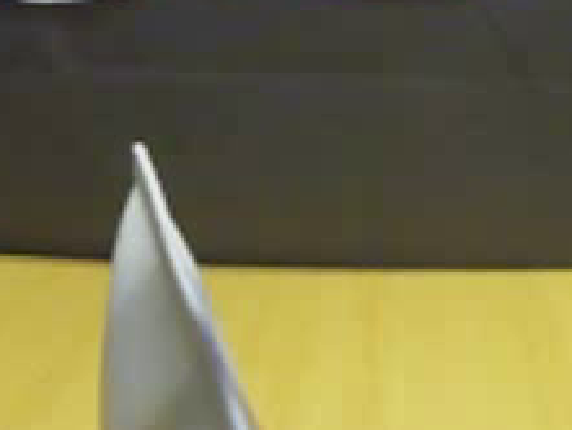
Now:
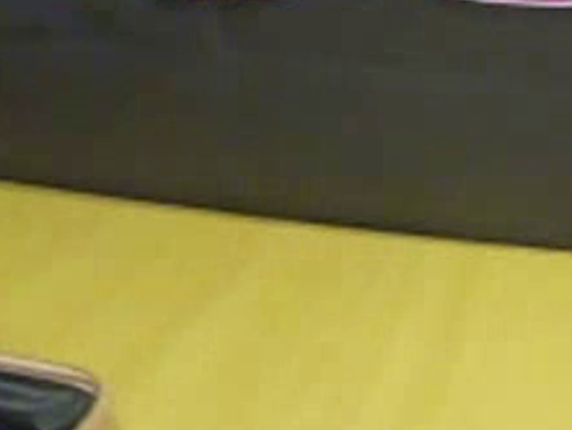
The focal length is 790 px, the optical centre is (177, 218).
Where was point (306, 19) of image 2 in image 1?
[164, 24]
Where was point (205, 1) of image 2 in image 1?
[48, 9]
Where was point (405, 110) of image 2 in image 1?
[280, 119]
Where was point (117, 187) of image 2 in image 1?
out of view
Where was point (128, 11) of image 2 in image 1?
out of view
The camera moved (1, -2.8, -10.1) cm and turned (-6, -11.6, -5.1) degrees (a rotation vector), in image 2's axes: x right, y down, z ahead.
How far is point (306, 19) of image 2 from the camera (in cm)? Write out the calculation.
Same point in image 1: (164, 24)
Lens distortion: too large to triangulate
Depth by eye ~ 64.4 cm
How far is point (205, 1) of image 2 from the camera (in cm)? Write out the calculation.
Same point in image 1: (48, 9)
Lens distortion: too large to triangulate
Depth by eye ~ 66.5 cm
